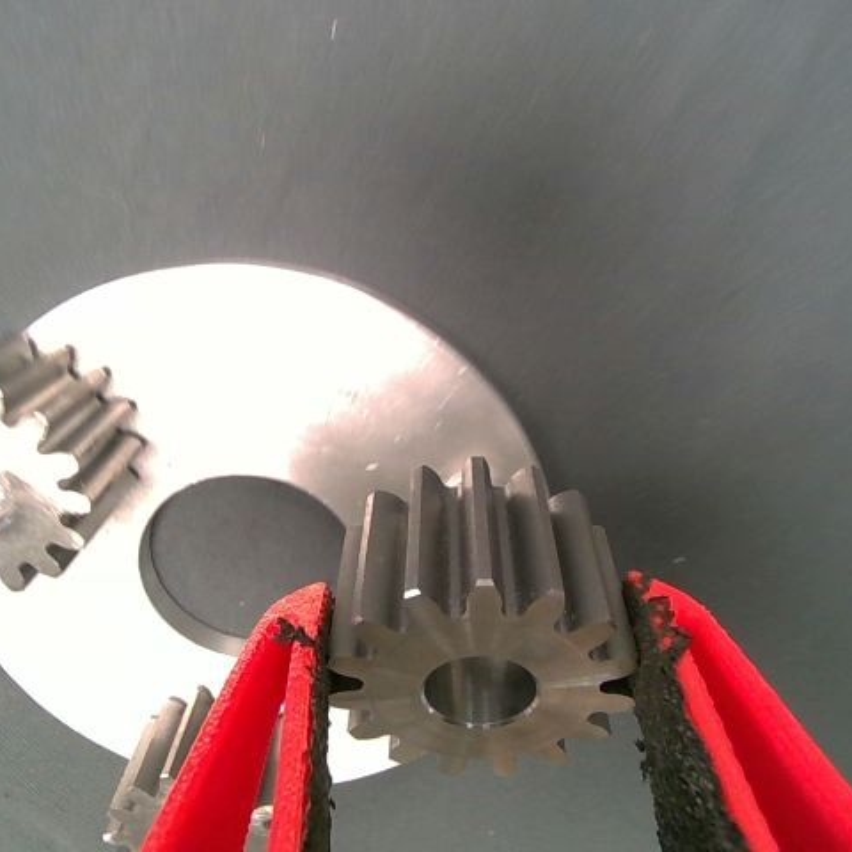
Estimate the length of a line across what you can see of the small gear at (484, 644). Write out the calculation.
Real size ≈ 3.8 cm
Edges: (477, 757), (494, 487)
Size in the image = √((494 − 477)² + (757 − 487)²) = 271 px
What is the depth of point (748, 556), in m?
0.163
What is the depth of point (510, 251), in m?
0.136
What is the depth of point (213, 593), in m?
0.163
